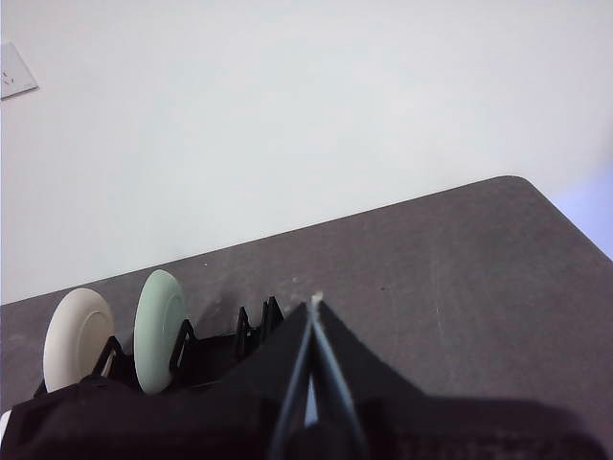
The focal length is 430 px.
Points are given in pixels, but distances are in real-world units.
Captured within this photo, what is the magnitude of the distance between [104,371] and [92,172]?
0.423 meters

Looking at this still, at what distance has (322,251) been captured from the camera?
0.931 metres

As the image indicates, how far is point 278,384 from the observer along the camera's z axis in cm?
8.2

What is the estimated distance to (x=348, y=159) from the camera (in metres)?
0.940

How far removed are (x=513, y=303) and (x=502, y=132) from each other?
1.328 feet

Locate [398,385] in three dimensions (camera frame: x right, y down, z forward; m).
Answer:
(0.016, 0.030, 0.083)

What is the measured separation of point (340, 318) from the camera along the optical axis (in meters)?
0.761

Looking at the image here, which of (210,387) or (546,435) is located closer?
(546,435)

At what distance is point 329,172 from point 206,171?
0.883 ft

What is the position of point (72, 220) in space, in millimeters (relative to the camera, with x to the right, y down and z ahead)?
(-549, -18, 986)

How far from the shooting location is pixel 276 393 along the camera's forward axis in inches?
3.11

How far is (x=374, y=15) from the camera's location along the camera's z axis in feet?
2.570

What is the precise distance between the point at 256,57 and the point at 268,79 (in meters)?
0.046

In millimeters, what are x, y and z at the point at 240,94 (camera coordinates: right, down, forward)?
(-144, -263, 848)

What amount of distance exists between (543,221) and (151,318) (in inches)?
28.17

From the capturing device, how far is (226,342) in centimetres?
77.3

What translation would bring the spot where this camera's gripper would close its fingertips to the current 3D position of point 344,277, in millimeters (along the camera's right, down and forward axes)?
(59, 70, 712)

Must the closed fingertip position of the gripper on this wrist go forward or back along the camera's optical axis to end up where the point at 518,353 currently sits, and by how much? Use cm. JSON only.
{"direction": "forward", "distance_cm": 48.0}

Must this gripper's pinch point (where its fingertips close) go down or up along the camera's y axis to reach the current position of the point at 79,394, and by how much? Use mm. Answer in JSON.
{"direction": "down", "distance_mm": 100}

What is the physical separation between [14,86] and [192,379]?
64.2cm

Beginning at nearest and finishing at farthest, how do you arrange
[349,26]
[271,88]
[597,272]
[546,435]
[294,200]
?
[546,435] < [597,272] < [349,26] < [271,88] < [294,200]

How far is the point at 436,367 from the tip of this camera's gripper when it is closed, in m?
0.558

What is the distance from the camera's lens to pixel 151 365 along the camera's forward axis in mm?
625

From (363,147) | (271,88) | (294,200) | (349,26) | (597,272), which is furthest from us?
(294,200)

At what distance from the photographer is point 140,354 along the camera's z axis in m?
0.606
